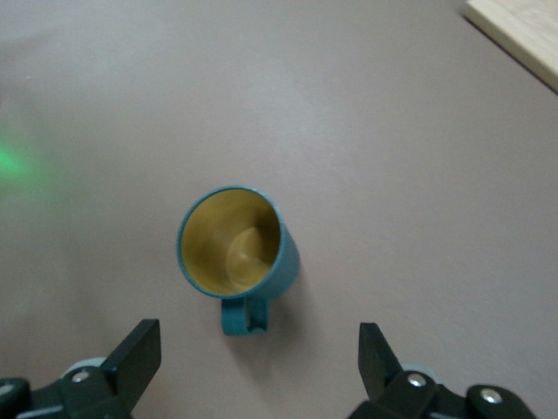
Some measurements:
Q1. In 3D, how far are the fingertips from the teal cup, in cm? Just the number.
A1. 17.5

